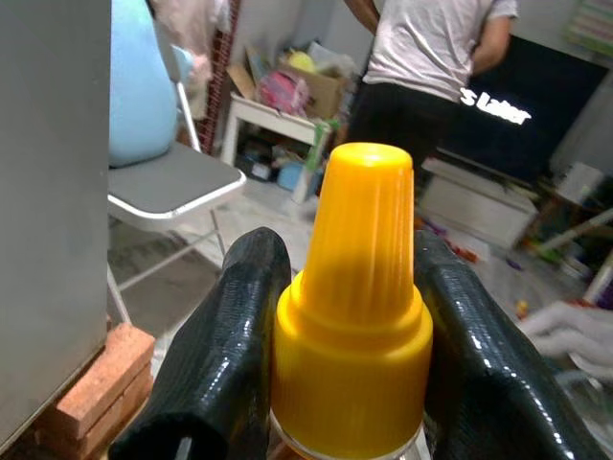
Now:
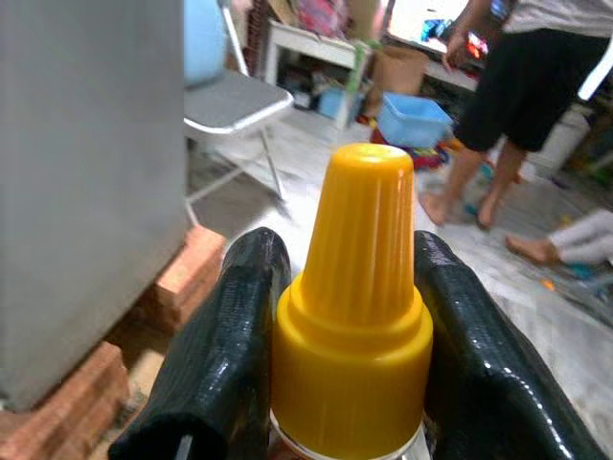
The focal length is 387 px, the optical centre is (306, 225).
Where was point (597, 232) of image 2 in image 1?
[556, 324]
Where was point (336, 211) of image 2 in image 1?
moved
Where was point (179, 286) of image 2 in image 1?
[87, 407]
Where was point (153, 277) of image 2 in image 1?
[54, 399]
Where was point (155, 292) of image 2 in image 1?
[54, 418]
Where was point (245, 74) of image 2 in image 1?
[197, 148]
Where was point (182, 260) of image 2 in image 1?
[96, 372]
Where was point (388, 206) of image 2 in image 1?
moved
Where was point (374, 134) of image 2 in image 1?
hidden
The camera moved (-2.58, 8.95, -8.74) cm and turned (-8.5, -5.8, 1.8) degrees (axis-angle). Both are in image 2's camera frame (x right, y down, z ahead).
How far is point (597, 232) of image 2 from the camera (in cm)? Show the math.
Same point in image 1: (556, 324)
Lens distortion: small
Corrected for the turn = (556, 324) rotated by (8.5, 5.8, -1.8) degrees = (610, 261)
Parallax in y = 261 - 232 = 29 px
Pixels from centre = 261 - 225 = 36 px
Depth = (focal length * move down - pixels from centre * move ahead) / parallax = (387 * 8.95 - 36 * (-8.74)) / 29 = (3463.65 - (-314.64)) / 29 = 3778.29 / 29 = 130.3 cm
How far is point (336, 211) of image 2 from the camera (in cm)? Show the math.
Same point in image 1: it moved, so can't triangulate
Depth ≈ 6.3 cm
